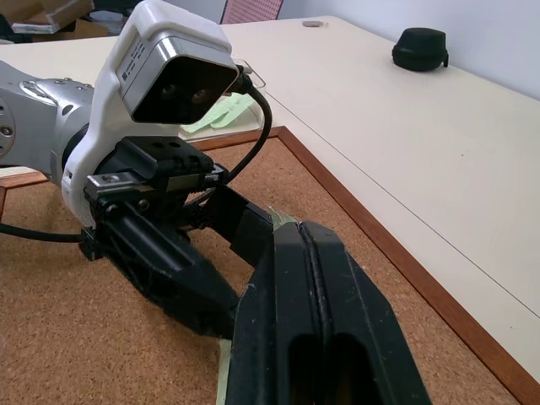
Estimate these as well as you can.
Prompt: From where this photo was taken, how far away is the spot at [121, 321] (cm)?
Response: 19.5 centimetres.

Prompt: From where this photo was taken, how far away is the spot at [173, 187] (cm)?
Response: 15.9 centimetres.

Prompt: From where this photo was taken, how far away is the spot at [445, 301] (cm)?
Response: 21.6 centimetres.

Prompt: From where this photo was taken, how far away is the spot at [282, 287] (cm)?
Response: 6.4 centimetres.

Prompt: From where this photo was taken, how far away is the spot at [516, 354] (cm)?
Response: 20.2 centimetres.

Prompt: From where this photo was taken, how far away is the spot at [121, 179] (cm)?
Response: 14.6 centimetres.

